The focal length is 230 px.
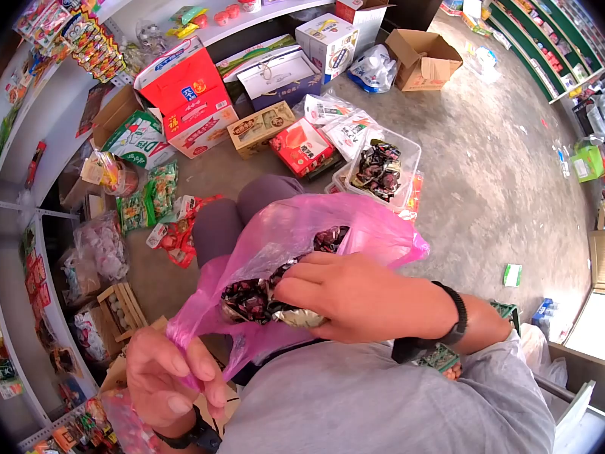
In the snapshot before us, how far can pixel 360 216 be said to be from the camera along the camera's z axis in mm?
272

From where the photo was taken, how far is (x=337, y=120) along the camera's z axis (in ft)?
2.814

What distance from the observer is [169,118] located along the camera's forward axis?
0.736 meters

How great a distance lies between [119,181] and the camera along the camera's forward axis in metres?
0.826

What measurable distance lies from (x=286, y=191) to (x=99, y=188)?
3.555 ft

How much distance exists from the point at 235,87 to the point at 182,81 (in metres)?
0.295

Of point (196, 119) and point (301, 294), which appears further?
point (196, 119)

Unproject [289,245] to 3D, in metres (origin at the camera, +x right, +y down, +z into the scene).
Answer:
(-0.014, 0.020, 0.245)

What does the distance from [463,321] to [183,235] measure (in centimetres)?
96.5

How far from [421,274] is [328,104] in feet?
2.701

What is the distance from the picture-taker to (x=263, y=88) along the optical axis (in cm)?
80.3

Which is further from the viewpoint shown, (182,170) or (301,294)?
(182,170)

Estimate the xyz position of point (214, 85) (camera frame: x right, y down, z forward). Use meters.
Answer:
(-0.344, -0.556, 0.750)

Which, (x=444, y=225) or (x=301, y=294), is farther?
(x=444, y=225)

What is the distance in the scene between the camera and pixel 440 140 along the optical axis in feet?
3.082

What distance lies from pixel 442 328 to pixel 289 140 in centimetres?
75.0

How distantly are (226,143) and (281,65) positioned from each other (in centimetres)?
41.0

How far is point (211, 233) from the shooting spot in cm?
49.6

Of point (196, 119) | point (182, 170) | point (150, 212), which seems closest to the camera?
point (196, 119)

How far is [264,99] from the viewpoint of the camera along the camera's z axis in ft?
2.633

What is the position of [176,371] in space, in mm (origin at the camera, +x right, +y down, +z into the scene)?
(-80, 90, 110)

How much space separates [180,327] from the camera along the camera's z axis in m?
0.146

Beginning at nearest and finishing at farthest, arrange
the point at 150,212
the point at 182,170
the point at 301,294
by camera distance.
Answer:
the point at 301,294 < the point at 150,212 < the point at 182,170
